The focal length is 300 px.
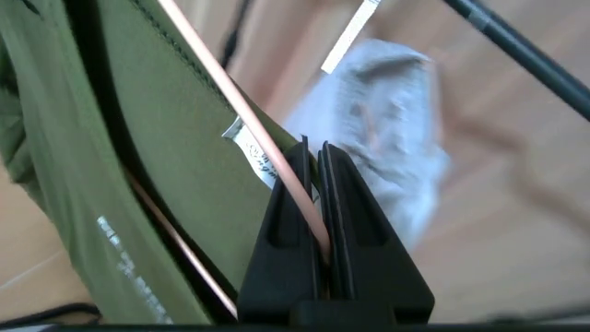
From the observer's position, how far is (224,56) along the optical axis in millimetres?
842
